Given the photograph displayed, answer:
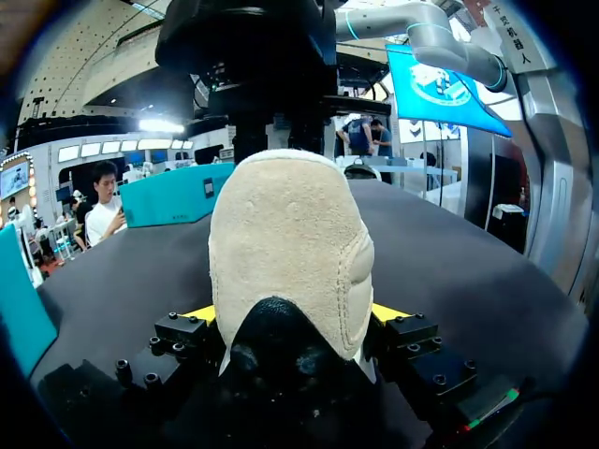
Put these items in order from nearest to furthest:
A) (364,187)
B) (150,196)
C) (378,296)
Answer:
(378,296)
(150,196)
(364,187)

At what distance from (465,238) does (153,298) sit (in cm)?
46.1

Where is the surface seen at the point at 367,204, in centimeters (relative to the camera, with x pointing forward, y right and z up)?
(48.7, 18.0, 6.4)

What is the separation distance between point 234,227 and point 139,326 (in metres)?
0.164

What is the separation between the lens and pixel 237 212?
77 millimetres

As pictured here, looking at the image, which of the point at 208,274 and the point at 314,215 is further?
the point at 208,274

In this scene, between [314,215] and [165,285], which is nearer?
[314,215]

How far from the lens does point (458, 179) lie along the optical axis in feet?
6.494

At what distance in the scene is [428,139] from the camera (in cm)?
290.5

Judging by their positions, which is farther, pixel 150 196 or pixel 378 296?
pixel 150 196

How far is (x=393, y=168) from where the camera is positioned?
75.32 inches

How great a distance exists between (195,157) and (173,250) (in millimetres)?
6585

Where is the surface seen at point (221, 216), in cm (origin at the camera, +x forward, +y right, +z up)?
(8.0, -3.2, 0.5)

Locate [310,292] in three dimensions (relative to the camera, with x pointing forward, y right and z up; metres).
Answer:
(0.070, 0.005, -0.023)

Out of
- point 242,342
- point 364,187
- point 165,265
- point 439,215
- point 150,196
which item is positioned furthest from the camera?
point 364,187

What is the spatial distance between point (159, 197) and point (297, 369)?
53.9 cm

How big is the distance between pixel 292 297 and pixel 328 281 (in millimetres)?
15

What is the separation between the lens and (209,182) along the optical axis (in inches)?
20.56

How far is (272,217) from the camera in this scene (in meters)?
0.075

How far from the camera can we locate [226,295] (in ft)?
0.248

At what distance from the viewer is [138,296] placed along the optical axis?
171 millimetres

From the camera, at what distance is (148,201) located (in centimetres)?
43.4

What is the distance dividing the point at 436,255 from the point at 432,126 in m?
3.839
